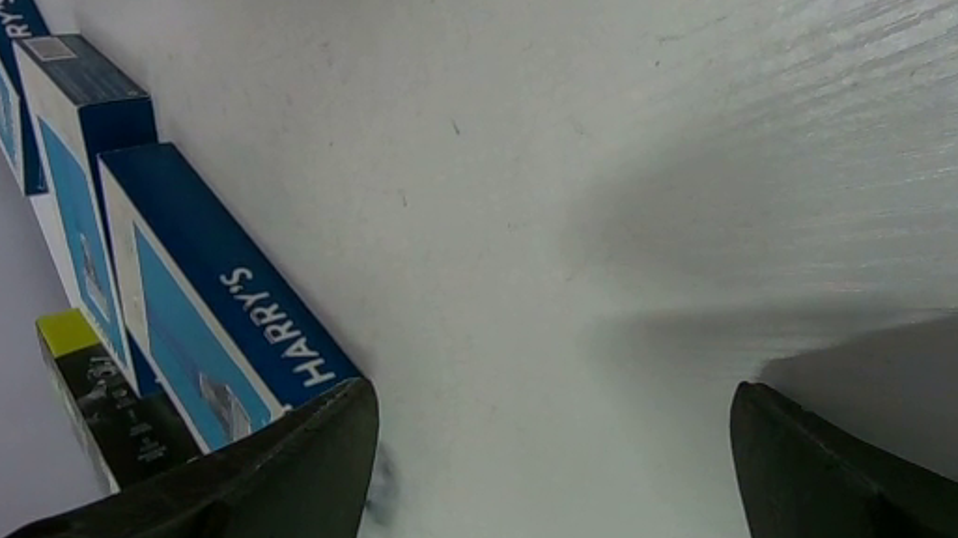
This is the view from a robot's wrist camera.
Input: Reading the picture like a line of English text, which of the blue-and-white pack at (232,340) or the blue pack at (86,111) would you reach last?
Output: The blue-and-white pack.
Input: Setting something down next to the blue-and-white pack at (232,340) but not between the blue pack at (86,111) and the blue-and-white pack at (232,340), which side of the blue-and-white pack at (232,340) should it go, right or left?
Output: Right.
